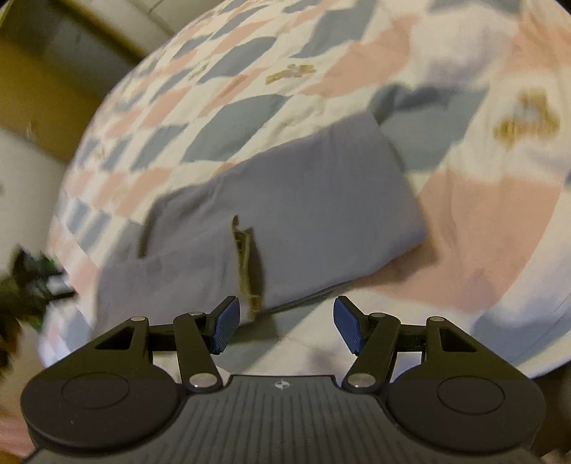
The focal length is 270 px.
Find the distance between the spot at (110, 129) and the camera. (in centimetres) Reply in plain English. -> Maybe 77.2cm.
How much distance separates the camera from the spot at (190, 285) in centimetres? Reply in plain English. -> The camera is 28.3cm from the spot at (190, 285).
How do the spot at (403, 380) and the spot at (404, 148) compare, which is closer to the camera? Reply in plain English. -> The spot at (403, 380) is nearer the lens.
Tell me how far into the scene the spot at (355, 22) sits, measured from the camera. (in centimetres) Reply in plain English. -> The spot at (355, 22) sits about 31.5cm away.
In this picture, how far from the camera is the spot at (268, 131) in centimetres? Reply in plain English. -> I'd estimate 33.3cm.
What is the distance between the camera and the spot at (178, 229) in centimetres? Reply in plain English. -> Depth: 34.0cm.
